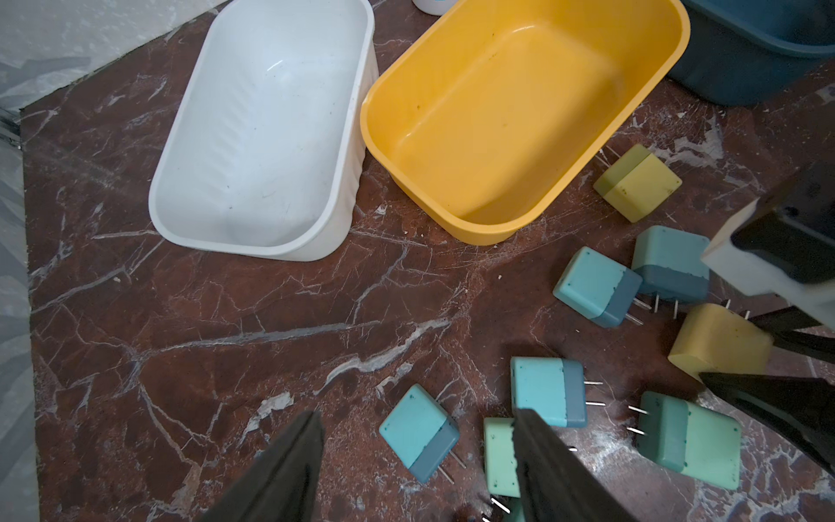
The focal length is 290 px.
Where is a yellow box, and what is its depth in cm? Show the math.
Pixel: (720, 343)
Endpoints: (712, 371), (739, 315)
Size in pixels = sqrt((739 - 712)**2 + (371 - 315)**2) = 62 px
Actual size ~ 4.1 cm
Distance from the camera = focal length * actual size / size in pixels = 290 * 4.1 / 62 = 19.2 cm
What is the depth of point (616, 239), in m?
0.247
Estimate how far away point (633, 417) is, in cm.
21.4
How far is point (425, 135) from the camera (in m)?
0.289
